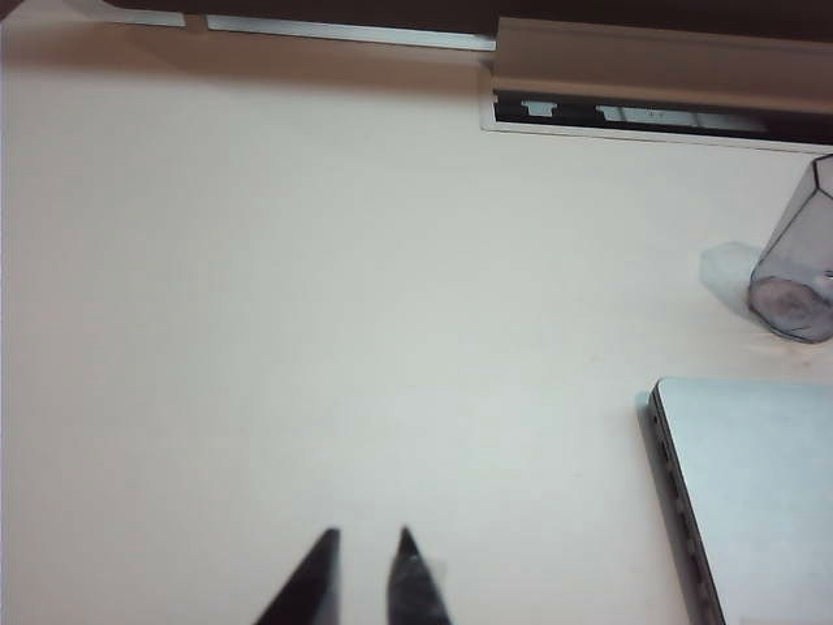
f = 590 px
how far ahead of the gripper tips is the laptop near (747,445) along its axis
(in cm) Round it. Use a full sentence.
Along where the gripper points, the separation between its tips and the laptop near (747,445) is 18cm.
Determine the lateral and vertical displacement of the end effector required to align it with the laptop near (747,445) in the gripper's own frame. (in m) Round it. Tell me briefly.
Move 0.18m right and 0.14m down.
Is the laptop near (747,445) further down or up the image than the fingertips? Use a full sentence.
The laptop near (747,445) is further up in the image.
